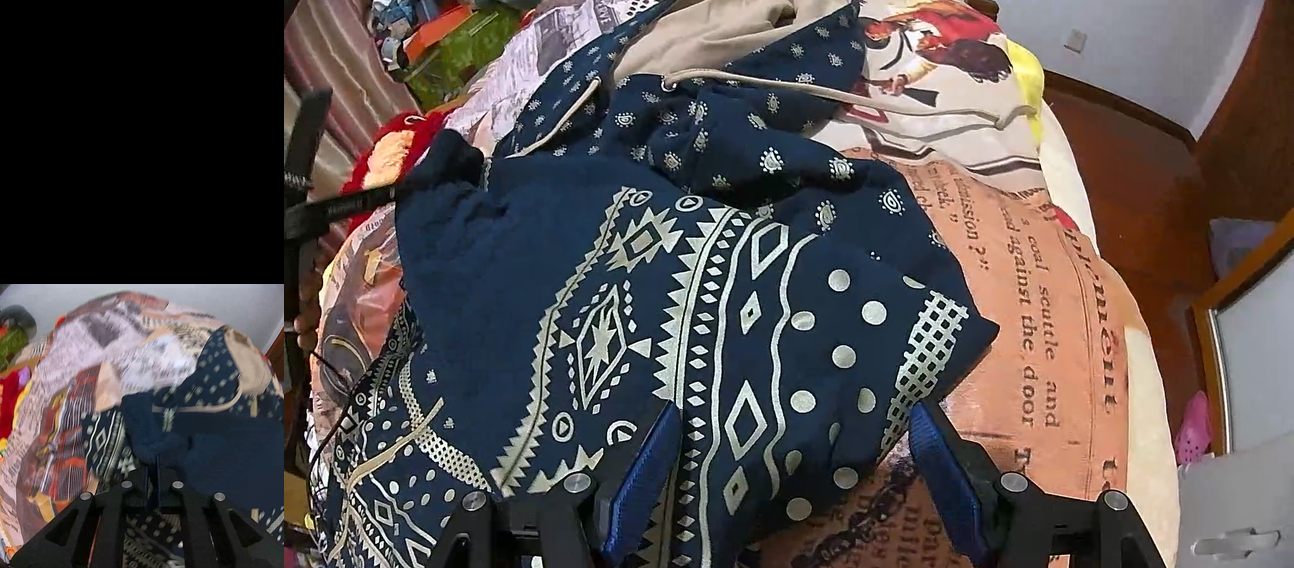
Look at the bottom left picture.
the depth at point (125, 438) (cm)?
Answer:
18.0 cm or so.
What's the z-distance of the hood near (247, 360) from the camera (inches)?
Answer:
I'd say 8.2 in.
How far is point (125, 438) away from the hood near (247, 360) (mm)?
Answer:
Roughly 313 mm.
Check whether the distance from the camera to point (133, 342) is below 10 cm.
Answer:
no
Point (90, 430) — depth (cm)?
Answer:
Estimated at 18.2 cm.
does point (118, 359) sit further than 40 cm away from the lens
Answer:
no
